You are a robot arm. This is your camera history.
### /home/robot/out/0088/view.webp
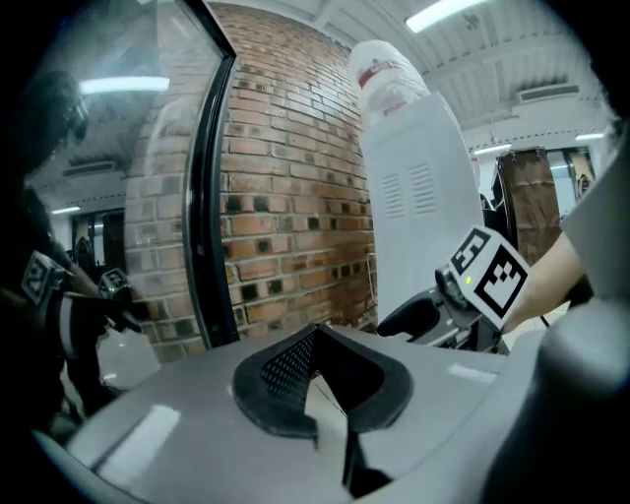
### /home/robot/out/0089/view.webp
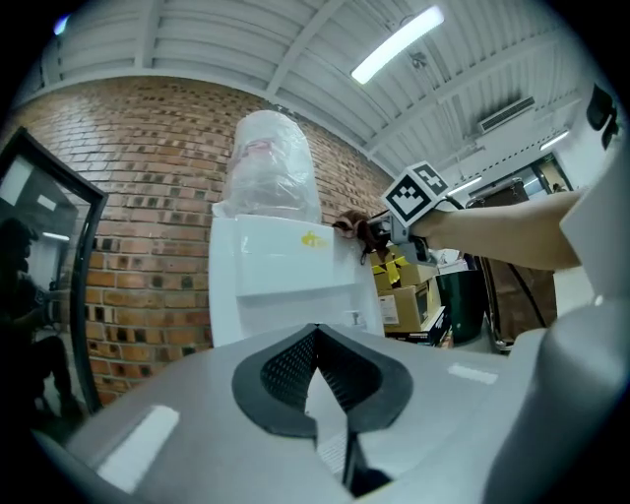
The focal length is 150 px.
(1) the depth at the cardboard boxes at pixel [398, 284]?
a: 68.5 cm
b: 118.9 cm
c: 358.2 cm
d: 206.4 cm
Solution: a
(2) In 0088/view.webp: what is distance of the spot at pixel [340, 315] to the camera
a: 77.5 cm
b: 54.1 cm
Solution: b
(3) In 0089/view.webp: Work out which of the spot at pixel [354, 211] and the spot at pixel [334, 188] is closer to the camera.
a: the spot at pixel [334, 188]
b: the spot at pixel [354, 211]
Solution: b
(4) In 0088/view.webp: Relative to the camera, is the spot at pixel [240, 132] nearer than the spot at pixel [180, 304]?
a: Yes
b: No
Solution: b
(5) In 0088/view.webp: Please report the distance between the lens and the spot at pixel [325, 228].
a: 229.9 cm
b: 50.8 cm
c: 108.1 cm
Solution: b
